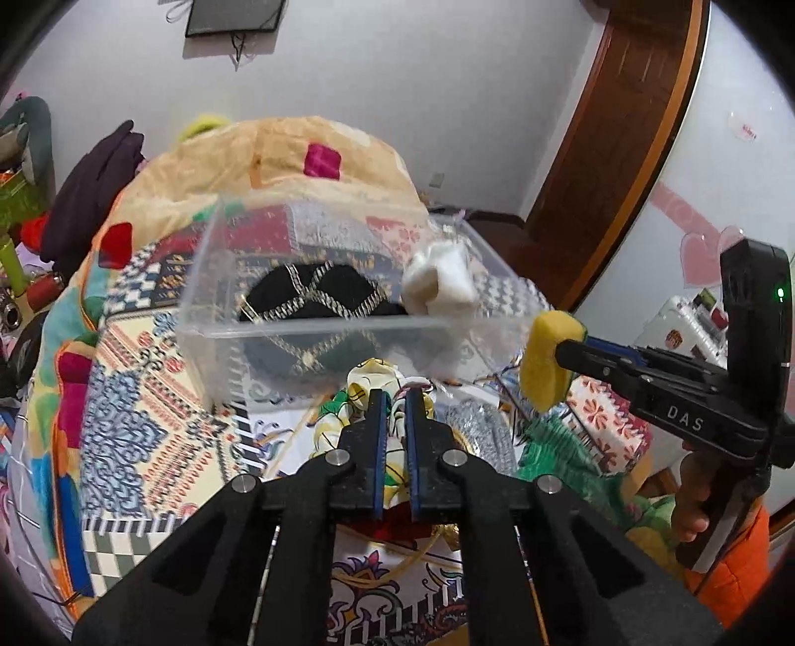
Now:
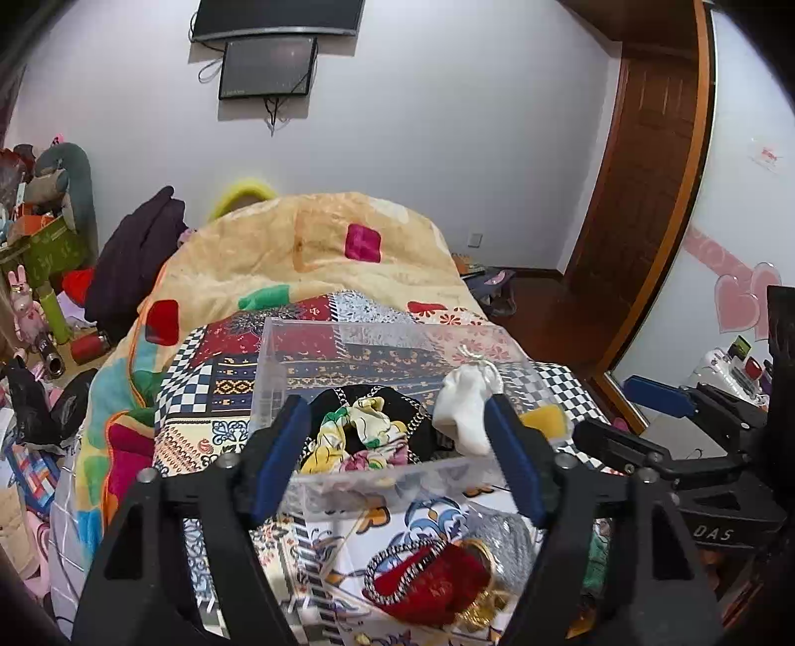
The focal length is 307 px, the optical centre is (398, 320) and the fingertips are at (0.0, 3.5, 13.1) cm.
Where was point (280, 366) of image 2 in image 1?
[230, 258]
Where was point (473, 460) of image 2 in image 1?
[450, 319]
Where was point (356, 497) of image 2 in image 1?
[306, 381]
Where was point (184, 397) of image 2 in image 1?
[129, 295]
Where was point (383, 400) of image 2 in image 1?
[337, 272]
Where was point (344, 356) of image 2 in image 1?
[298, 253]
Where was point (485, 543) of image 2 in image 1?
[460, 430]
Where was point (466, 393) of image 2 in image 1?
[443, 254]
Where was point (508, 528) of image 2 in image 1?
[484, 415]
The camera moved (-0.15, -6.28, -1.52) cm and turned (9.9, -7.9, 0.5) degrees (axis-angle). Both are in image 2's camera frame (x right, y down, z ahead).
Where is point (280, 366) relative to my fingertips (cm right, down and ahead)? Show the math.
In image 1: (230, 258)
Lens distortion: too large to triangulate
Estimated depth ~ 30.0 cm
Right of the camera ~ -12.3 cm
Down from the camera ~ 4.8 cm
From the fingertips = (right, down, depth) - fingertips = (-12.3, 4.8, 30.0) - (0.0, 3.5, 13.1) = (-12.3, 1.3, 16.9) cm
Between the fingers? no
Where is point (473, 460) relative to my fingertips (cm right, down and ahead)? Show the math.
In image 1: (450, 319)
Lens distortion: too large to triangulate
Estimated depth ~ 18.6 cm
Right of the camera ~ 5.1 cm
Down from the camera ~ 9.4 cm
From the fingertips = (right, down, depth) - fingertips = (5.1, 9.4, 18.6) - (0.0, 3.5, 13.1) = (5.1, 5.9, 5.5) cm
Between the fingers? no
